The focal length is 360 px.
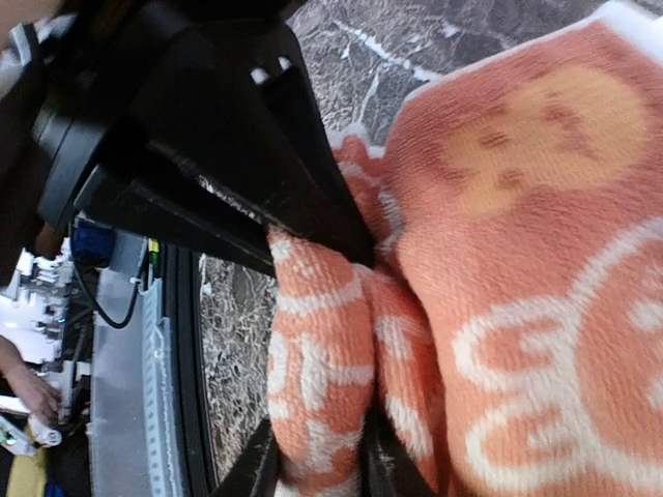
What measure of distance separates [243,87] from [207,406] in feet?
0.625

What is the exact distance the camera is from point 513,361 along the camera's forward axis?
63mm

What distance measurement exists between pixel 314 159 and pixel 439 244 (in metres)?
0.044

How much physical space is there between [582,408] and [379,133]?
0.124 metres

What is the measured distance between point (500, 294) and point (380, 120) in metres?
0.100

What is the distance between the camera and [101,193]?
0.068 metres

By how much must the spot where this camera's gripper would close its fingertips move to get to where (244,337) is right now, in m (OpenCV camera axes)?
(-0.040, -0.006, 0.085)

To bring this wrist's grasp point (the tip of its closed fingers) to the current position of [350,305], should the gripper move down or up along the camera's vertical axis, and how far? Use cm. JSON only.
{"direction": "up", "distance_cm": 3.8}

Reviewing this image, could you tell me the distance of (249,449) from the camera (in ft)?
0.242

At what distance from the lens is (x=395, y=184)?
0.108m

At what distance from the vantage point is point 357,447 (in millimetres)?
78

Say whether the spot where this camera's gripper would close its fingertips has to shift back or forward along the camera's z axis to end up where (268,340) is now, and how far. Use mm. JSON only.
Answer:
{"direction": "forward", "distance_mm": 69}

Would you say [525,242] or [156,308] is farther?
[156,308]

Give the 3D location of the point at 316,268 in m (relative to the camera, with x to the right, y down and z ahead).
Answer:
(-0.001, 0.005, 0.086)

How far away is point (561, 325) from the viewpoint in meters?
0.060

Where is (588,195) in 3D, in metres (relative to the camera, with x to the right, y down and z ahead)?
(0.059, -0.012, 0.063)

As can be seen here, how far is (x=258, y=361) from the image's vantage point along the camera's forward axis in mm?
164

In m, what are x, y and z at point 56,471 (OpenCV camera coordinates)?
(-0.568, 0.476, 0.507)

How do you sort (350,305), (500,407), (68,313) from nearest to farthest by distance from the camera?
(500,407) → (350,305) → (68,313)

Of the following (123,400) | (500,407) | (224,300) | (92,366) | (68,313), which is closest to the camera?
(500,407)

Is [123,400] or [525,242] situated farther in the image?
[123,400]

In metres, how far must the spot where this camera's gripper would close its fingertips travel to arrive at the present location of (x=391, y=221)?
0.065

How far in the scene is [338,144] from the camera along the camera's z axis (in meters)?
0.161

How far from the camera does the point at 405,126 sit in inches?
4.31

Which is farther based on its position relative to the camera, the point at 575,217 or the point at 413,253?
the point at 413,253

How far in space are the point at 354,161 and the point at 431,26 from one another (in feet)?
0.260
